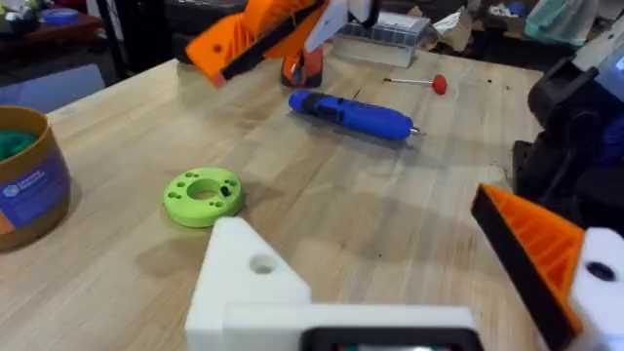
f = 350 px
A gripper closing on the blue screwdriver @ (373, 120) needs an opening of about 0.043 metres.
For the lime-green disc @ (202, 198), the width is 0.088 metres.
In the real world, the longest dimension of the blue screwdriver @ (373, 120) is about 0.221 metres.
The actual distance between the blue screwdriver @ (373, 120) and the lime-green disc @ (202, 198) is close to 0.273 metres.
